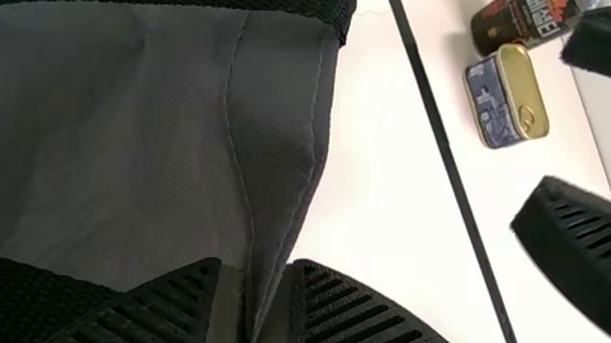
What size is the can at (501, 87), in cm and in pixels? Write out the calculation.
True span ≈ 9.1 cm
Edges: (492, 54), (518, 142)
Span in the image = √((518 − 492)² + (142 − 54)²) = 92 px
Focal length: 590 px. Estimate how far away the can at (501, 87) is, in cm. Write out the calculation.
Depth = focal length × true span ÷ span in the image = 590 × 9.1 ÷ 92 = 58.4 cm
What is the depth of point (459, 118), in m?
0.60
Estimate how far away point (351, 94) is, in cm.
51.7
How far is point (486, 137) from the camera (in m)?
0.61
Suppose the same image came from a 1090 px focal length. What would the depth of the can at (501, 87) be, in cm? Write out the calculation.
Depth = focal length × true span ÷ span in the image = 1090 × 9.1 ÷ 92 = 107.8 cm
